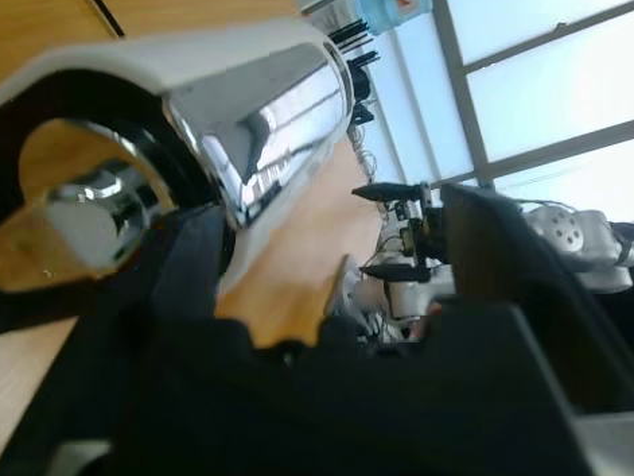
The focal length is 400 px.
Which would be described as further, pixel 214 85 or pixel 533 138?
pixel 533 138

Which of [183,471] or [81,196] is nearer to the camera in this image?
[183,471]

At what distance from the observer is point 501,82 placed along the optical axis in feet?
7.319

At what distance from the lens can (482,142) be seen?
94.31 inches

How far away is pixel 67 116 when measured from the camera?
13.4cm

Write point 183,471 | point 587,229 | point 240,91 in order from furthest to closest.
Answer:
point 587,229, point 240,91, point 183,471

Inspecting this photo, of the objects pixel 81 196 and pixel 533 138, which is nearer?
pixel 81 196

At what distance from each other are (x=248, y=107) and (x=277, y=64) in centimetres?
4.9

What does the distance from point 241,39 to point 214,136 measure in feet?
0.244

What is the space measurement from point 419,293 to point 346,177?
374 millimetres

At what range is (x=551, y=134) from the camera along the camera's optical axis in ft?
7.489

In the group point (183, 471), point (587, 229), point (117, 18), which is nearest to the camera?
point (183, 471)

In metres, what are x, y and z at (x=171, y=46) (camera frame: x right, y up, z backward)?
(-0.052, 0.068, -0.142)

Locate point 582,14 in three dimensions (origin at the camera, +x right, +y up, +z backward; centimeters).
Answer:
(135.6, 114.2, -199.9)

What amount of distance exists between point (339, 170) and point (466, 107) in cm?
175.5

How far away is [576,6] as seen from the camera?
1989 millimetres

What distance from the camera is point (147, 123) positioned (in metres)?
0.129

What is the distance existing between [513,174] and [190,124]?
2654mm

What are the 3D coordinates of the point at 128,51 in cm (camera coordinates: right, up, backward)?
(-6.0, 5.9, -12.7)

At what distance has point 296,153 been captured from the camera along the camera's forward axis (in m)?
0.178

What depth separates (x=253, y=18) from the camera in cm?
67.4

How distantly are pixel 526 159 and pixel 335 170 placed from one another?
77.10 inches

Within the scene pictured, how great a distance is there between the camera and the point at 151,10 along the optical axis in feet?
1.448
